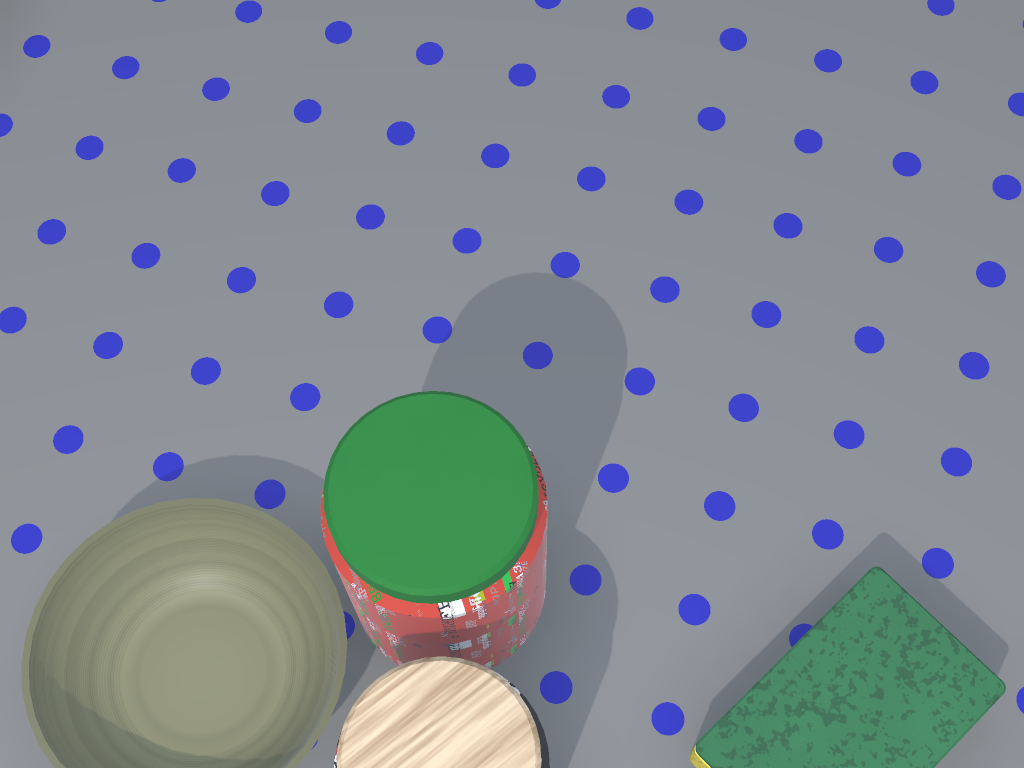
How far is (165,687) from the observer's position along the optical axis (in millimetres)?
653

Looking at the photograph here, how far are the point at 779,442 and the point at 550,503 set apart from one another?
4.31 inches

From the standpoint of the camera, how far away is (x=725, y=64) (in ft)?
2.54

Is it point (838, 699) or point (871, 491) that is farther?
point (871, 491)

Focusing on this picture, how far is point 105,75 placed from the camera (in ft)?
2.55

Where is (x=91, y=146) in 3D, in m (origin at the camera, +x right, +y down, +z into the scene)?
(-0.212, -0.120, 0.762)

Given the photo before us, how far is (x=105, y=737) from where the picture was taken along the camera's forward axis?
636 mm

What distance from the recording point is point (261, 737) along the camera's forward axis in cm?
64.1

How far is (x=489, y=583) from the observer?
1.783 ft

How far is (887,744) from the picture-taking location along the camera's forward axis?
24.09 inches

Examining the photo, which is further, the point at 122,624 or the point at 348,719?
the point at 122,624

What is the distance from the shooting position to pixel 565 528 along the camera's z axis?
68.1 centimetres

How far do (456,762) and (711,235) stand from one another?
313 millimetres

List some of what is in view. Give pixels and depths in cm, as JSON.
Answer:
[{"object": "jar", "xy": [438, 528], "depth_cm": 54.2}]

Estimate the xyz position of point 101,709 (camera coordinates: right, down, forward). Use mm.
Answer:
(-175, 138, 643)

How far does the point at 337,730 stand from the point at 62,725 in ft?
0.37

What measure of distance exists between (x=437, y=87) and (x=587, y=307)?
0.14m

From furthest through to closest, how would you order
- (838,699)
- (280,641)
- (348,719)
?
(280,641), (838,699), (348,719)
